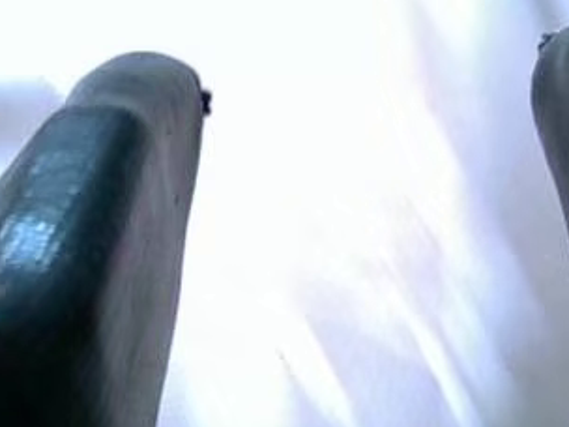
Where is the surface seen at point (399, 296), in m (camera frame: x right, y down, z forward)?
(0.028, 0.019, 0.174)

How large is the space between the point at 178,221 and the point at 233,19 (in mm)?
141

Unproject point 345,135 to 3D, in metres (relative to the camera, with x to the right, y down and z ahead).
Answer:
(0.016, -0.021, 0.193)

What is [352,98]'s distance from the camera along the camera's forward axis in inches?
7.75

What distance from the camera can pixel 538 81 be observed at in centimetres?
9.6

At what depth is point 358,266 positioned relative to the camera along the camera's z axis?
179 mm

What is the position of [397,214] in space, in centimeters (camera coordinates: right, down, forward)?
(2.8, 0.0, 18.2)

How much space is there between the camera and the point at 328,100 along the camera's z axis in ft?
0.649

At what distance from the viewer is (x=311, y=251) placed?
18.3 centimetres

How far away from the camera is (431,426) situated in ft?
0.531

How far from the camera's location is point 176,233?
0.276 feet

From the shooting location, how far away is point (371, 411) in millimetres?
166

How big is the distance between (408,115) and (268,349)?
0.069 m

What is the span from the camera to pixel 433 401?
164 mm
